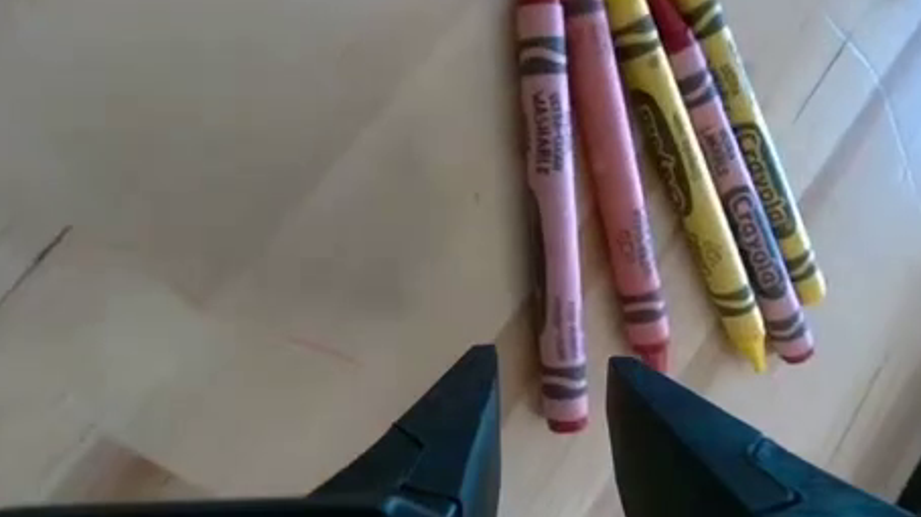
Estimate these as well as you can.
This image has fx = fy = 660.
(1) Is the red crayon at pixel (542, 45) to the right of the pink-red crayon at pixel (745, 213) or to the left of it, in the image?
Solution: Left.
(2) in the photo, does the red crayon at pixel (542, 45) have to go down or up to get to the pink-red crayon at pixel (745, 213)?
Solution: Down.
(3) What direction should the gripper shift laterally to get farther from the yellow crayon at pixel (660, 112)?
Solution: Left.
